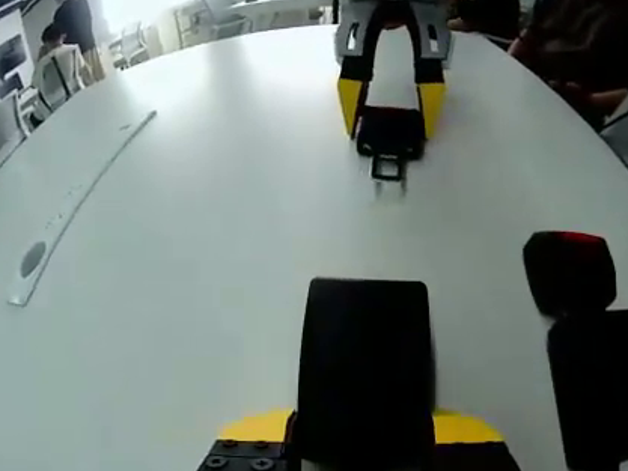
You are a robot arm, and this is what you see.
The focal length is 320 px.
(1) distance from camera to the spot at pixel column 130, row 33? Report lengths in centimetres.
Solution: 289.6cm
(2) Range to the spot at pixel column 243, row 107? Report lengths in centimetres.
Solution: 33.4cm
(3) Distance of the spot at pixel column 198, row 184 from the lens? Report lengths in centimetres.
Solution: 24.6cm
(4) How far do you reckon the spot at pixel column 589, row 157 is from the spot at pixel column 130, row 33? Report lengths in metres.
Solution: 4.469m
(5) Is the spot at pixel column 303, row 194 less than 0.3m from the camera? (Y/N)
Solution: Y
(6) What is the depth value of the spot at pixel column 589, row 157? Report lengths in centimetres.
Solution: 23.1cm
